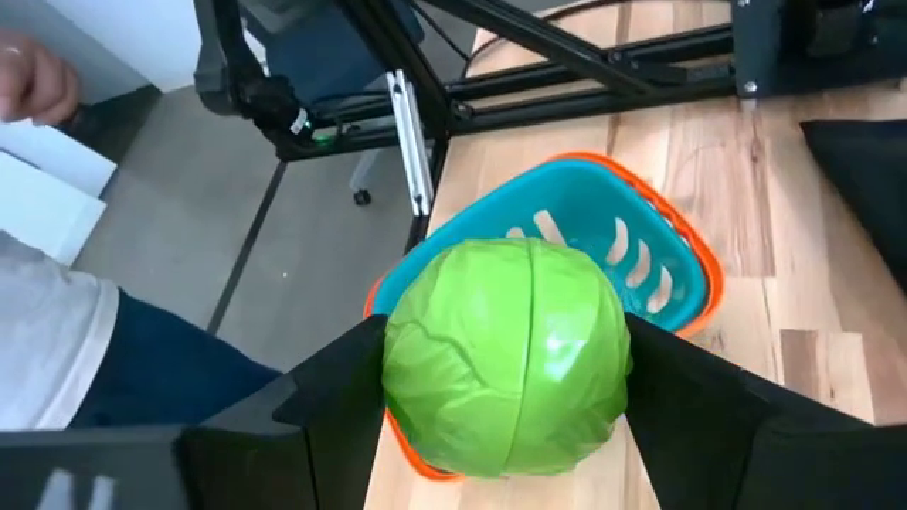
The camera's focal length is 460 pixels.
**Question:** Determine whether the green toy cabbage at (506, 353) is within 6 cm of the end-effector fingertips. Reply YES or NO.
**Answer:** YES.

